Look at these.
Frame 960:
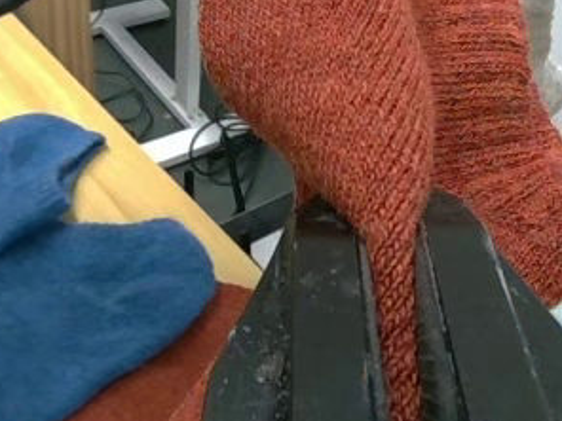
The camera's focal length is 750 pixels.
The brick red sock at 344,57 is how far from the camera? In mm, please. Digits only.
90
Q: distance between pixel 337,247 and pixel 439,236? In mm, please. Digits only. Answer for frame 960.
11
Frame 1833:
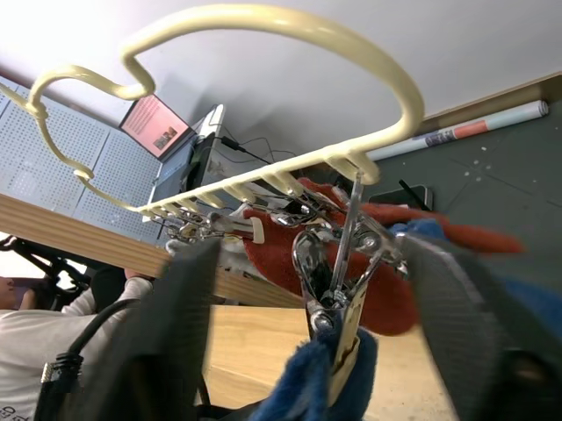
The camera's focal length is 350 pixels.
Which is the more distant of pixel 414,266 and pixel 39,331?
pixel 39,331
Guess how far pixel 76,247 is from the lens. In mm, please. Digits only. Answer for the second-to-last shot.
343
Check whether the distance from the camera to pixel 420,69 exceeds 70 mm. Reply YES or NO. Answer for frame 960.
YES
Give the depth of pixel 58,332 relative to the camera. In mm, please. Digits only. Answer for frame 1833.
858
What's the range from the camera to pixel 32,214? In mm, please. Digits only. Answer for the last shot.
539
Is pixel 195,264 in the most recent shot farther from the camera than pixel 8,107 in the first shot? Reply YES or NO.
NO
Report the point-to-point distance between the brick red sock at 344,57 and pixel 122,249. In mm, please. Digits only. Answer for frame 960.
265
